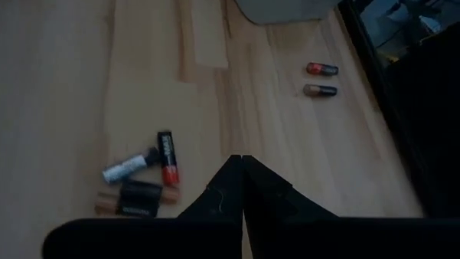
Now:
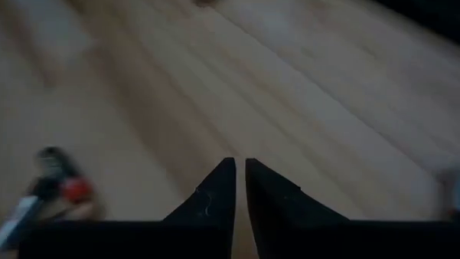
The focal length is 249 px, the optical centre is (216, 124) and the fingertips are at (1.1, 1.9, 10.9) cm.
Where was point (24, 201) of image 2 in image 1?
[134, 159]
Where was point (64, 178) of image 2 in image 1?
[169, 160]
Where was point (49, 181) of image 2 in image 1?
[159, 156]
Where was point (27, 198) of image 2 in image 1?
[138, 158]
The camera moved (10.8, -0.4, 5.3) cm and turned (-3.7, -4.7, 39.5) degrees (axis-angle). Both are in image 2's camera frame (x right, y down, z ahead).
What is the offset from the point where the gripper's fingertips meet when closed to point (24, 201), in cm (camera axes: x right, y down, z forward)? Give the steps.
Same point in image 1: (134, 159)
Lens distortion: small
With the camera's turn undone = (134, 159) rotated by (3.7, 4.7, -39.5) degrees = (190, 179)
Shift in x = 190 - 24 = 166 px
Pixels from centre = 190 - 216 = -26 px
Depth = (focal length * move right - pixels from centre * move ahead) / shift = (249 * 10.8 - (-26) * 5.3) / 166 = (2689.2 - (-137.8)) / 166 = 2827 / 166 = 17.0 cm
Right of the camera ≈ -13.4 cm
Down from the camera ≈ 5.4 cm
Offset = (right, down, depth) - fingertips = (-13.4, 5.4, 17.0) - (1.1, 1.9, 10.9) = (-14.5, 3.5, 6.1) cm
Between the fingers? no
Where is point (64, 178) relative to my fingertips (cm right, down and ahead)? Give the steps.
Same point in image 1: (169, 160)
Lens distortion: small
With the camera's turn undone = (169, 160) rotated by (3.7, 4.7, -39.5) degrees = (216, 159)
Shift in x = 216 - 64 = 152 px
Pixels from centre = 216 - 216 = 0 px
Depth = (focal length * move right - pixels from centre * move ahead) / shift = (249 * 10.8 - 0 * 5.3) / 152 = (2689.2 - 0) / 152 = 2689.2 / 152 = 17.7 cm
Right of the camera ≈ -11.0 cm
Down from the camera ≈ 3.9 cm
Offset = (right, down, depth) - fingertips = (-11.0, 3.9, 17.7) - (1.1, 1.9, 10.9) = (-12.1, 2.0, 6.8) cm
Between the fingers? no
